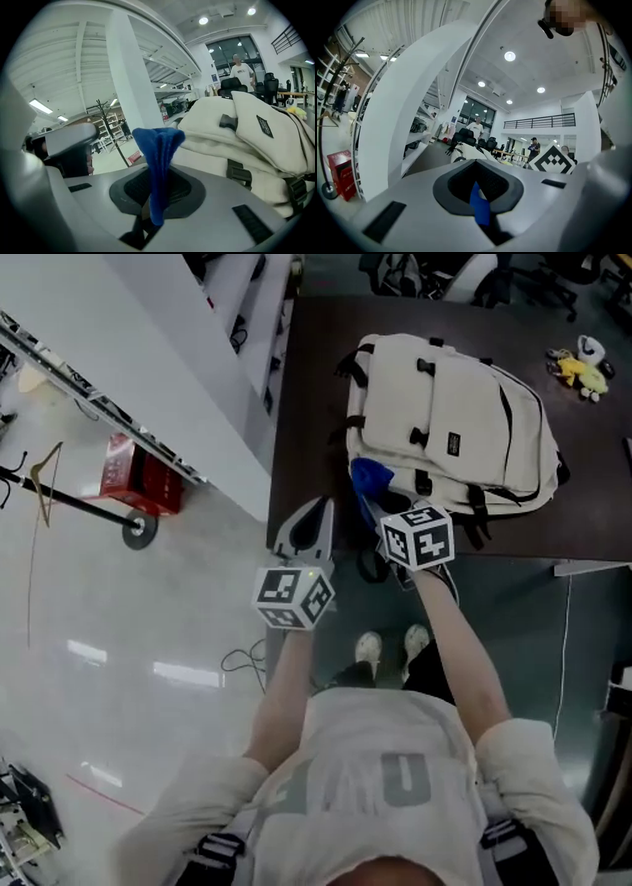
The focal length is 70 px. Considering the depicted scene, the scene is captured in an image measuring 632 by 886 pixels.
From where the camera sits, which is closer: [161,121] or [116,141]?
[161,121]

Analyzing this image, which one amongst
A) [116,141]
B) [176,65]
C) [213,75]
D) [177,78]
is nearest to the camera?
[116,141]

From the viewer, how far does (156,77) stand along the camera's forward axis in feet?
4.345

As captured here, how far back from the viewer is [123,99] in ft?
1.774

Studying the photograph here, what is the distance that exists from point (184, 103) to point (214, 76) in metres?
4.314

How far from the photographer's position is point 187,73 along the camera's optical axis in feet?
12.974

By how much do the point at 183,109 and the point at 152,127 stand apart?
4.207 feet

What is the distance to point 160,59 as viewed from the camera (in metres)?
2.121

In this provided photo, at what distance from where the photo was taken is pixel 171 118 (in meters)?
1.127

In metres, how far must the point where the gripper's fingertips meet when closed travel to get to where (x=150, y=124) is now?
0.452

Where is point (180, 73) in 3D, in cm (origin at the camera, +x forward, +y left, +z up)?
(138.9, -46.6, 115.9)

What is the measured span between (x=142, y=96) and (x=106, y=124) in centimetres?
107.6

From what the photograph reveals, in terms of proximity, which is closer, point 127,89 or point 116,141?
point 127,89

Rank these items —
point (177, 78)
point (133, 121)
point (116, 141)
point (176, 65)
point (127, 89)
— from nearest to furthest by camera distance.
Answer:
point (127, 89) → point (133, 121) → point (116, 141) → point (177, 78) → point (176, 65)

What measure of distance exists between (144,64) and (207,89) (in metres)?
5.142

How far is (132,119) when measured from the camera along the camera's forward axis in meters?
0.566

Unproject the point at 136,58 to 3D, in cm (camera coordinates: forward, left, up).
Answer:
(46.3, 19.1, 55.0)

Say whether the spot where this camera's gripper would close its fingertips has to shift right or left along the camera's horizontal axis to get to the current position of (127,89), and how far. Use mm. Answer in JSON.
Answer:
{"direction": "left", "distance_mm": 219}

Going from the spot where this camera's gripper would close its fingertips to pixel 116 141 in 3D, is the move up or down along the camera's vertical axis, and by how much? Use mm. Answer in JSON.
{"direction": "down", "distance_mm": 225}

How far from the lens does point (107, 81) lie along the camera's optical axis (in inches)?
86.26

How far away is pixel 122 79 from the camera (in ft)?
1.502

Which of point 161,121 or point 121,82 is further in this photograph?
point 161,121

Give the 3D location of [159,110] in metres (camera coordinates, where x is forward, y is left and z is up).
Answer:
(0.633, 0.003, 0.138)

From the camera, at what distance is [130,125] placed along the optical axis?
0.626 m

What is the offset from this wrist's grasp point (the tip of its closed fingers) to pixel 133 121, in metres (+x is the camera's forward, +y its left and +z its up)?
(0.460, 0.198, 0.094)

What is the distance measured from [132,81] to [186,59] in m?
2.834

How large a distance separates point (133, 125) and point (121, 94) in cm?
28.3
